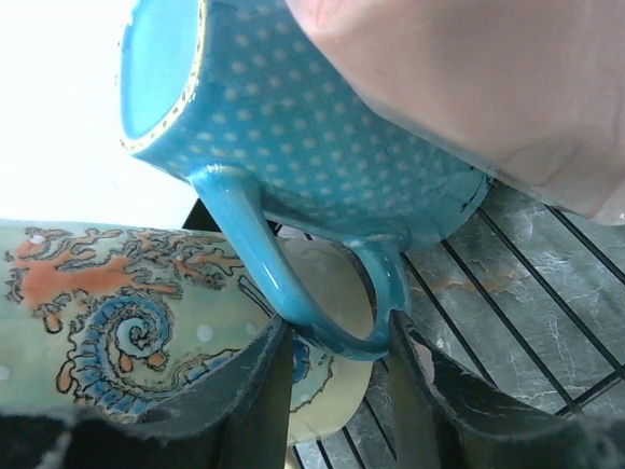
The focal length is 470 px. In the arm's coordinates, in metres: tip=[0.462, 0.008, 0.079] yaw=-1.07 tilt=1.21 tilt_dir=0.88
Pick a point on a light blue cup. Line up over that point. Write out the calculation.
Light blue cup: pixel (245, 118)
Spot straight below the gripper: (448, 323)
Offset right in the picture ≈ 0.026 m, ignoring height (the point only appears left of the landing spot because of the viewpoint)
Offset up in the picture ≈ 0.039 m
Picture right, in the arm's axes = (cos(yaw), sin(yaw)) = (cos(-1.07), sin(-1.07)) = (0.480, -0.877)
Picture up, in the arm's axes = (-sin(yaw), cos(yaw)) = (0.877, 0.480)
Move = offset right × picture right + offset up × picture up = 0.026 × (0.480, -0.877) + 0.039 × (0.877, 0.480) = (0.047, -0.004) m
New position = tip + move = (0.462, 0.008) + (0.047, -0.004) = (0.509, 0.004) m
Length of the move = √(0.047² + (-0.004)²) = 0.047 m
Lined up before the move (within 0.02 m)? 0.047 ≥ 0.02, so no
